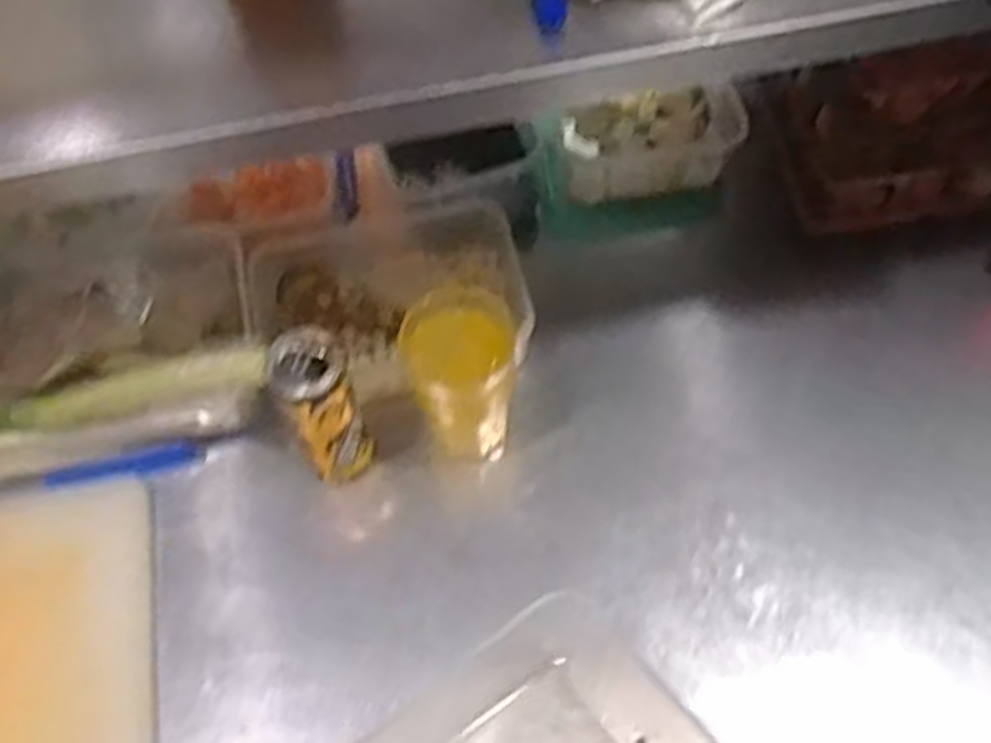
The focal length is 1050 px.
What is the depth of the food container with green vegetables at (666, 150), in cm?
93.8
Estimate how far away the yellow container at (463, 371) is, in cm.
78.4
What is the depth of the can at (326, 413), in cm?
78.2
